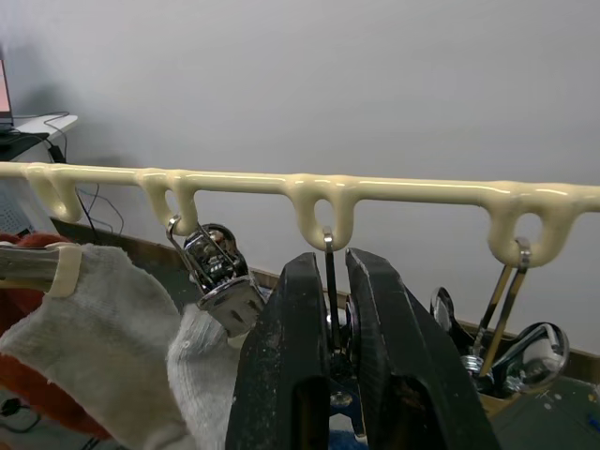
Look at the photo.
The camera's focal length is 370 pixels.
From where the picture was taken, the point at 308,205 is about 11.9 cm away.
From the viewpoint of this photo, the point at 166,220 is 13.5 cm away.
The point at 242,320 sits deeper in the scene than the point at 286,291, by 5.3 cm.
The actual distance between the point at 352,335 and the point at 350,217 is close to 4.6 cm.
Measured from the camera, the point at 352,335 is 8.0 cm away.
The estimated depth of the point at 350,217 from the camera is 11.8 cm.
